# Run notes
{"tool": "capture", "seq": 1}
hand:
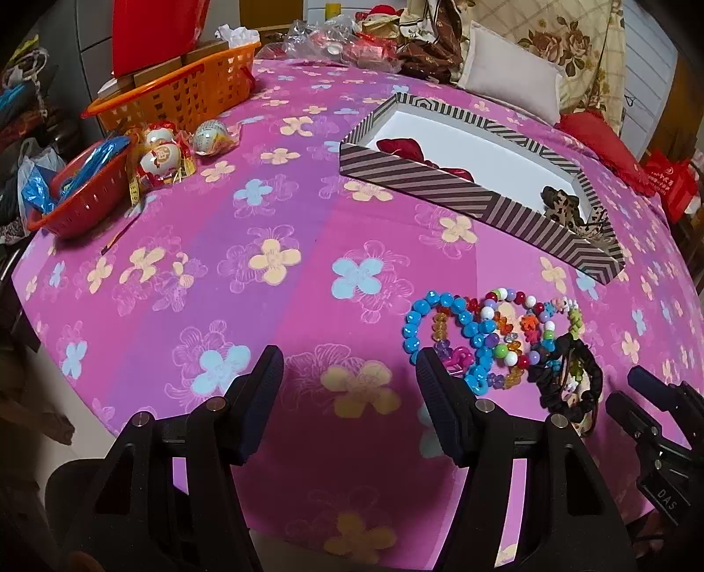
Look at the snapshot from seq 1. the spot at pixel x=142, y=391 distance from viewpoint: 131 mm
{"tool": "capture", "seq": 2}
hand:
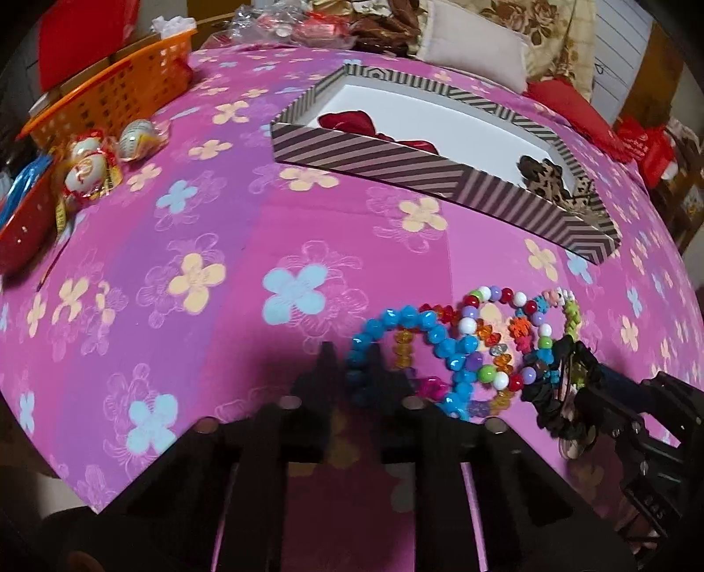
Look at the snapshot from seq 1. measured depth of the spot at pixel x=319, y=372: 152 mm
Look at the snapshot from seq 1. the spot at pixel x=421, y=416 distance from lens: 139 mm
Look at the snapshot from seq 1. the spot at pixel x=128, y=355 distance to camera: 143 mm
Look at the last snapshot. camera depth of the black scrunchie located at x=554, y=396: 116 mm
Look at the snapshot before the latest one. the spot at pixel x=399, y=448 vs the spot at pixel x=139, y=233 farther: The spot at pixel x=139, y=233
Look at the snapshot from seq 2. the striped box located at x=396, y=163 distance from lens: 177 mm
